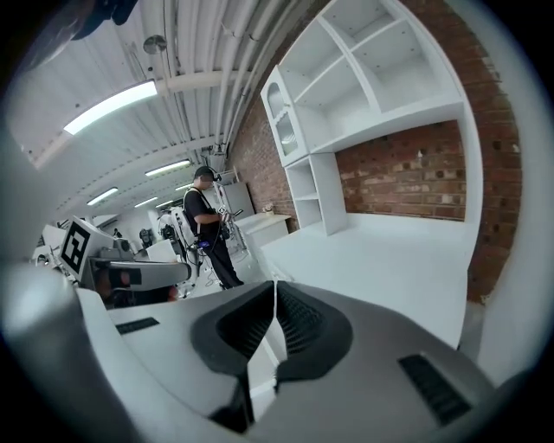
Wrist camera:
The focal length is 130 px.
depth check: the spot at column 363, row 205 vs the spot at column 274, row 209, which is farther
The spot at column 274, row 209
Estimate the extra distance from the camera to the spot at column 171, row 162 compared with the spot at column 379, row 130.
About 95.4 inches
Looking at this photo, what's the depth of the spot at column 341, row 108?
About 23.2 inches
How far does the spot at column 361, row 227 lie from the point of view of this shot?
About 29.1 inches
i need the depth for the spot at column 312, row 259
About 23.7 inches
